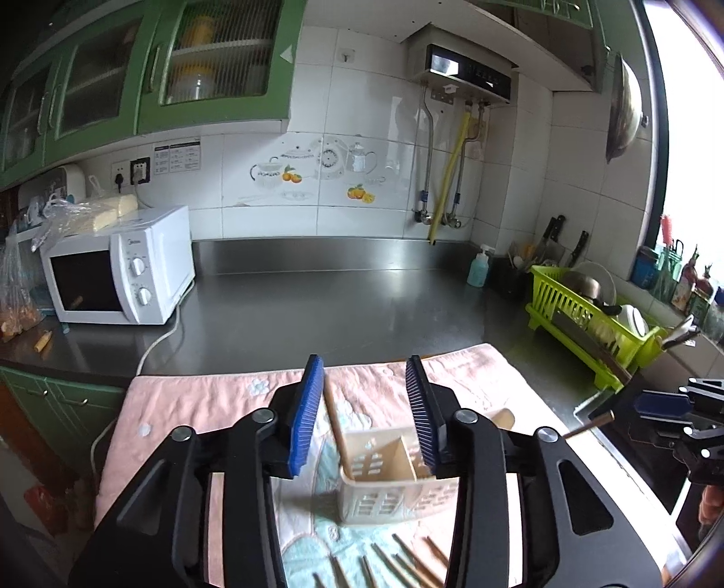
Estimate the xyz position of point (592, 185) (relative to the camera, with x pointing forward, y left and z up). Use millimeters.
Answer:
(713, -836, 394)

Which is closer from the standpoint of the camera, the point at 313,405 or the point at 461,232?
the point at 313,405

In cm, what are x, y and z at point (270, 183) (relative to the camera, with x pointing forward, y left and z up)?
(82.3, 30.7, 35.4)

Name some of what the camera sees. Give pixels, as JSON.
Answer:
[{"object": "microwave", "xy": [120, 267]}]

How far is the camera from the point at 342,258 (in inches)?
39.07

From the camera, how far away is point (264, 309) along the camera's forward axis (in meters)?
0.712

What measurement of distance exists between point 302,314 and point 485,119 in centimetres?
100.7

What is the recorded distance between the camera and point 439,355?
58.7 cm

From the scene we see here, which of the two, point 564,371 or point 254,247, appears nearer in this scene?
point 564,371

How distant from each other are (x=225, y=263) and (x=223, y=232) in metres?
0.109

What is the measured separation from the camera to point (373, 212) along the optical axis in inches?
38.34

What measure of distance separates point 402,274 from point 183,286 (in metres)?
0.749

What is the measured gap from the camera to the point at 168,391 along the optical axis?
0.384m

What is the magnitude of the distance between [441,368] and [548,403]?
259 mm

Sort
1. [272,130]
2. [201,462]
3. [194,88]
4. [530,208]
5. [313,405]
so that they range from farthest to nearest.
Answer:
1. [530,208]
2. [272,130]
3. [194,88]
4. [313,405]
5. [201,462]

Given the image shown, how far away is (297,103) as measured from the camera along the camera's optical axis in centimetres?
72.5

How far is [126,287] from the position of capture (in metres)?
0.467

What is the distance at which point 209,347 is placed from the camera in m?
0.536
